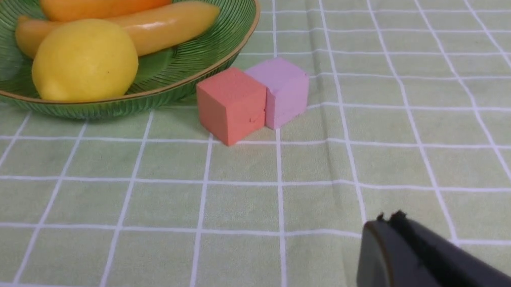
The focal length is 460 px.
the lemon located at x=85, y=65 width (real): 72 millimetres.
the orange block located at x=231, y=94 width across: 54 millimetres.
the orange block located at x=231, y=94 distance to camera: 306 millimetres.
